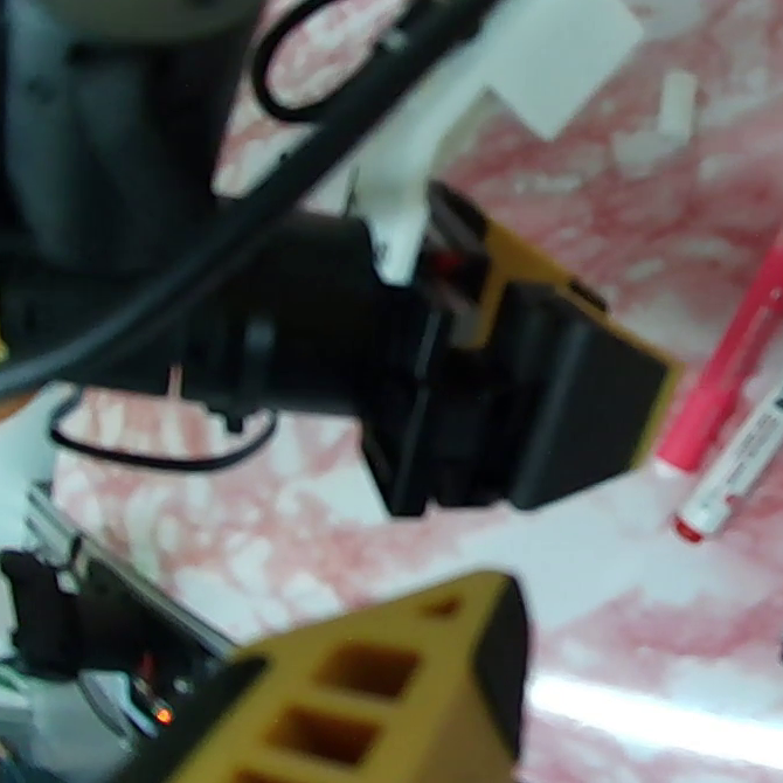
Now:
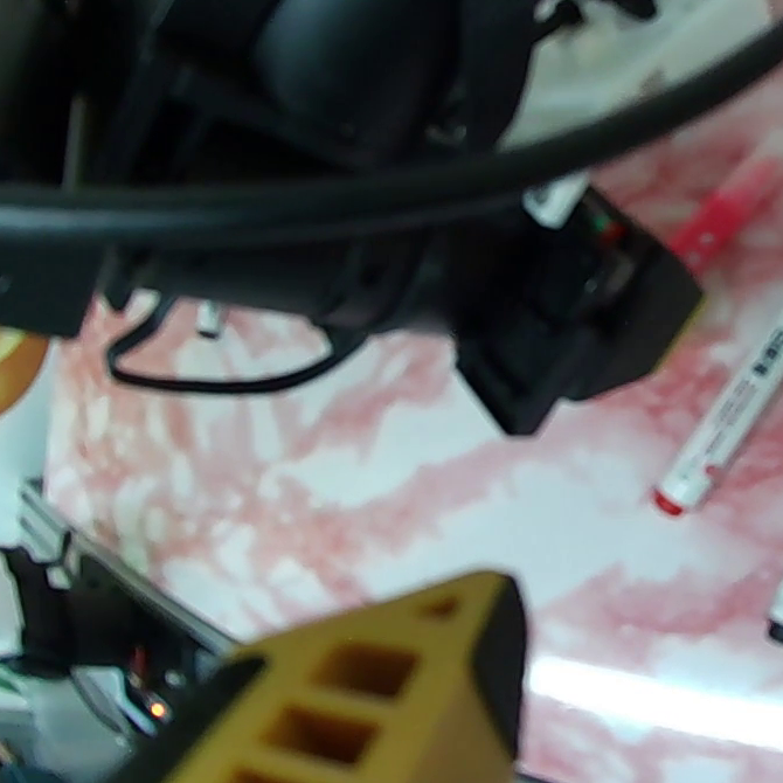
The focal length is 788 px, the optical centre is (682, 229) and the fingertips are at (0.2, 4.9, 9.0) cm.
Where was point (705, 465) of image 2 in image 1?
[725, 495]
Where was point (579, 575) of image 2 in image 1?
[596, 598]
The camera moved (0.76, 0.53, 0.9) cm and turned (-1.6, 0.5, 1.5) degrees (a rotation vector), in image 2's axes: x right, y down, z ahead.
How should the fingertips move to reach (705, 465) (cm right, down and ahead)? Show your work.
Match in image 1: (725, 495)
Lens distortion: too large to triangulate
Depth by eye ≈ 26.7 cm
Right of the camera ≈ 0.8 cm
Down from the camera ≈ 8.3 cm
Offset = (right, down, depth) - fingertips = (0.8, 8.3, 26.7) - (0.2, 4.9, 9.0) = (0.6, 3.4, 17.7) cm
Would the fingertips close on that exact spot? no
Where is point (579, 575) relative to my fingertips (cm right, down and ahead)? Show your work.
Match in image 1: (596, 598)
Lens distortion: too large to triangulate
Depth by eye ≈ 28.6 cm
Right of the camera ≈ -4.1 cm
Down from the camera ≈ 13.7 cm
Offset = (right, down, depth) - fingertips = (-4.1, 13.7, 28.6) - (0.2, 4.9, 9.0) = (-4.3, 8.8, 19.6) cm
Would the fingertips close on that exact spot? no
